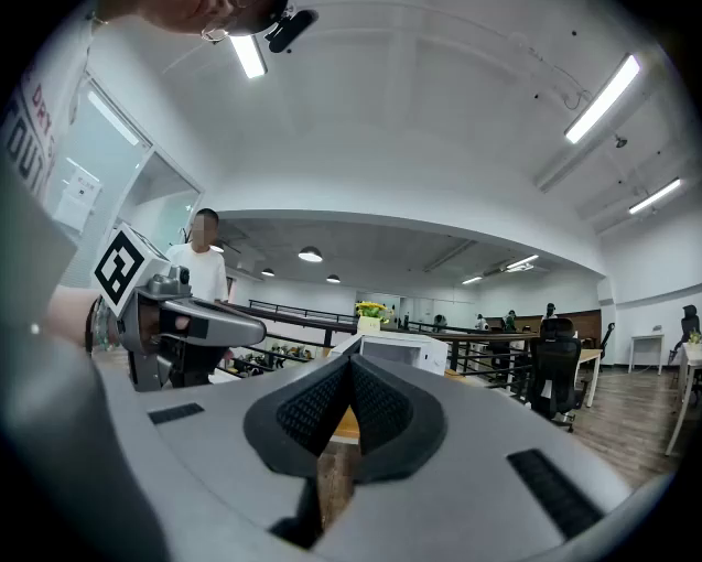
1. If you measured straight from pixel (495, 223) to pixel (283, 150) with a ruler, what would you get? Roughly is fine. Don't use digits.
two hundred ninety centimetres
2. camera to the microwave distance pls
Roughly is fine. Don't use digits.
ninety-one centimetres
